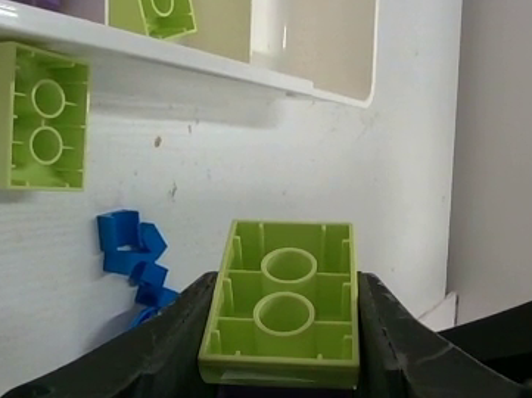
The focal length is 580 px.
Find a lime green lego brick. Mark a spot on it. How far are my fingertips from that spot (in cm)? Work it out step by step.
Where the fingertips would meet: pixel (297, 283), depth ≈ 14.9 cm
Lime green lego brick: pixel (33, 90), depth ≈ 19.2 cm
Forward = object depth - fingertip depth = 19.2 - 14.9 = 4.3 cm
Right of the fingertips ≈ -9.1 cm
Down from the fingertips ≈ -6.0 cm
Distance = √(forward² + right² + down²) = √(4.3² + (-9.1)² + (-6.0)²) = 11.7 cm
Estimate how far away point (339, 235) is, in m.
0.149
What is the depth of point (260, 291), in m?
0.135
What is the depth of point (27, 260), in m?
0.220
